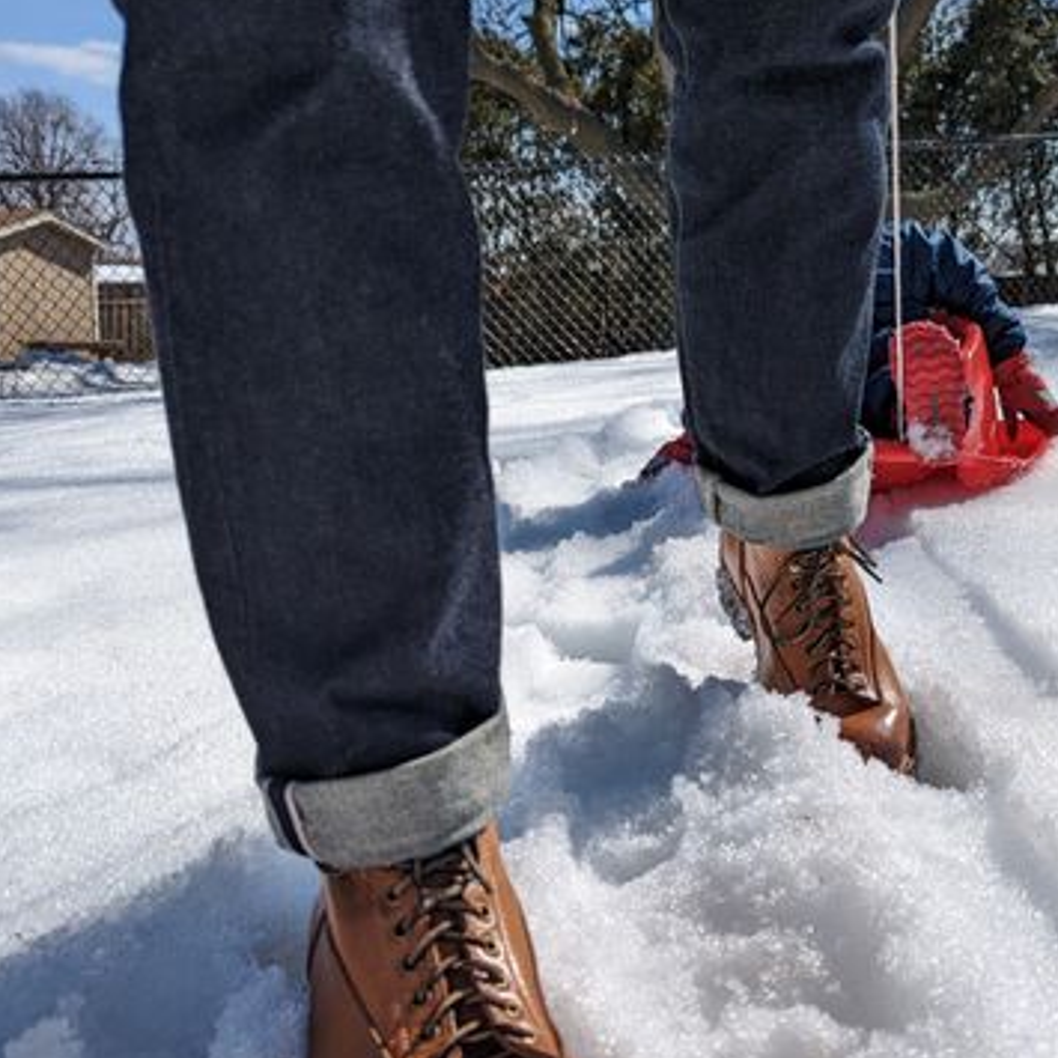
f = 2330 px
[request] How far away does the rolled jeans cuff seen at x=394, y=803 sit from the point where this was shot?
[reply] 107.0cm
